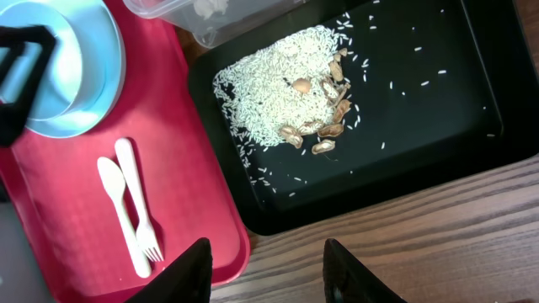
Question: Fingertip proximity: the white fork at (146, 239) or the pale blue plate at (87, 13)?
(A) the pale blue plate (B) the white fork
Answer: (B) the white fork

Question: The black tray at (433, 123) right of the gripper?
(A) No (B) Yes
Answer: (B) Yes

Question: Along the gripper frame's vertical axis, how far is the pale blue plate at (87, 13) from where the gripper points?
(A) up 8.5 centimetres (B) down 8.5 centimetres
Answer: (A) up 8.5 centimetres

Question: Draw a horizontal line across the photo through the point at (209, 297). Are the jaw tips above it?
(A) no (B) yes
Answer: (B) yes

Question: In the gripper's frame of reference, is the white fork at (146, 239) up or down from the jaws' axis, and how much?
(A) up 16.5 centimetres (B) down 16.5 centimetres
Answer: (B) down 16.5 centimetres

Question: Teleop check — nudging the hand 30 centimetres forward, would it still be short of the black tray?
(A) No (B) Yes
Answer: (A) No

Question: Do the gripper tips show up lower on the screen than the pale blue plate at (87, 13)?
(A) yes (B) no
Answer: (A) yes

